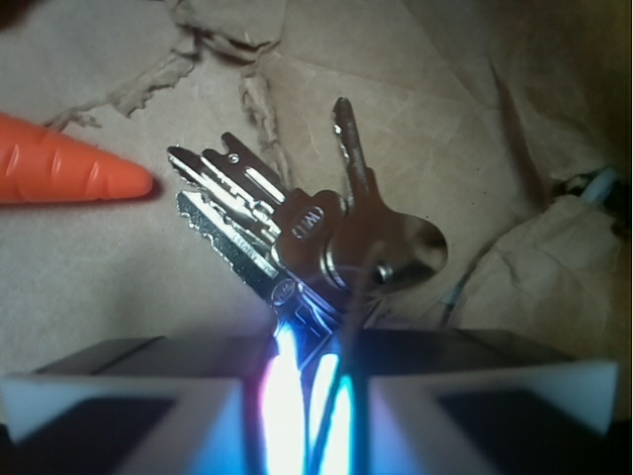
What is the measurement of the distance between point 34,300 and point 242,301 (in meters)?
0.046

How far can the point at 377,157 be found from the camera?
85 mm

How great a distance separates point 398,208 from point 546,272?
3.7 centimetres

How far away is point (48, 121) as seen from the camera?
7.1 cm

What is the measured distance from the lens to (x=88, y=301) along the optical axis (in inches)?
2.77

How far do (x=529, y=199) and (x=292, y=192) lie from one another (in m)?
0.063

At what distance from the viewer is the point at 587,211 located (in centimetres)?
6.7

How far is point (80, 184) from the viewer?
2.49 inches

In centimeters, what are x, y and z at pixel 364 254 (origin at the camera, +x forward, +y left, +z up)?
(7.8, -1.5, -0.3)

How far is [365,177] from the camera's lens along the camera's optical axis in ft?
0.269

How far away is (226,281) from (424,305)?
0.166ft

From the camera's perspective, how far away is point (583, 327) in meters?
0.063

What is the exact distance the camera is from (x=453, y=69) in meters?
0.089

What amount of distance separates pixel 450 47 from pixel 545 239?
2.28 inches

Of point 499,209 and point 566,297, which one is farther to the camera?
point 499,209

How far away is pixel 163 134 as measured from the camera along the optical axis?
0.248ft

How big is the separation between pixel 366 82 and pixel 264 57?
0.089 feet

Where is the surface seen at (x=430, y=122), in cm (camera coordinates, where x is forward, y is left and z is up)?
(8.8, -3.5, 3.3)

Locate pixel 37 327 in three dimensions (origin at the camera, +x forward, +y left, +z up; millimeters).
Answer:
(68, 58, -19)
